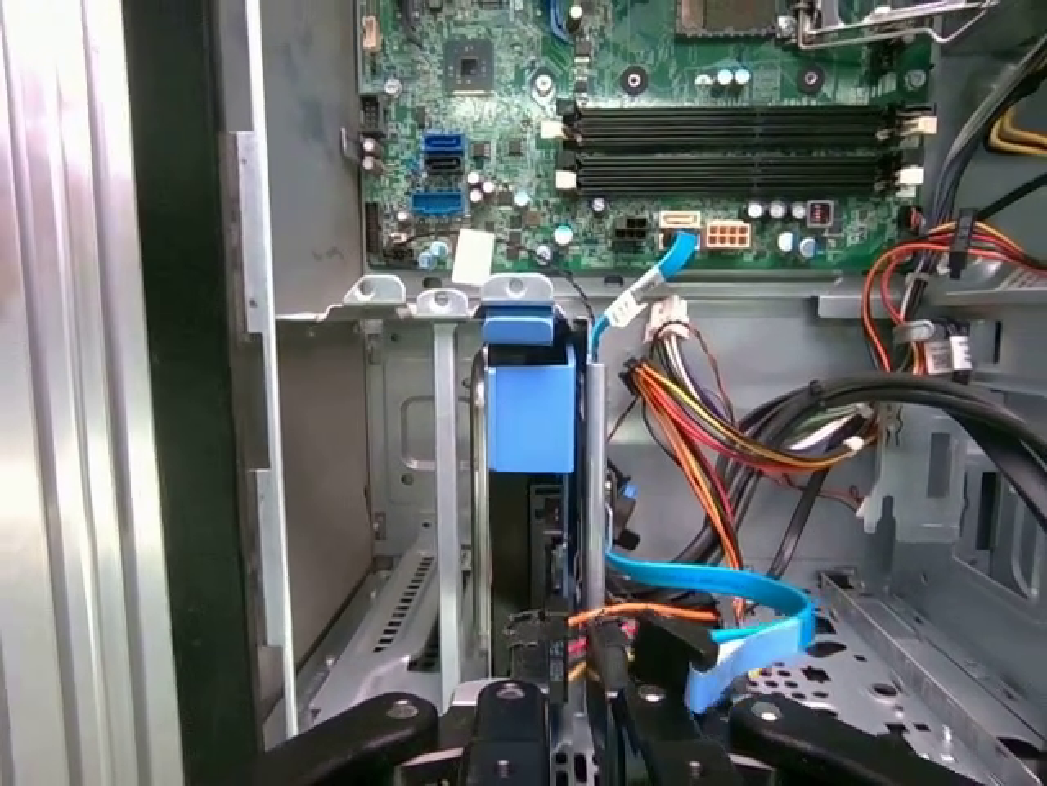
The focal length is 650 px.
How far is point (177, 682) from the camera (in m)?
0.155
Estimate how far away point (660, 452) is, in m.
0.319
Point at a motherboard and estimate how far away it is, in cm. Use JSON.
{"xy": [579, 131], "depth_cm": 28.1}
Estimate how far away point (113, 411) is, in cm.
33.1
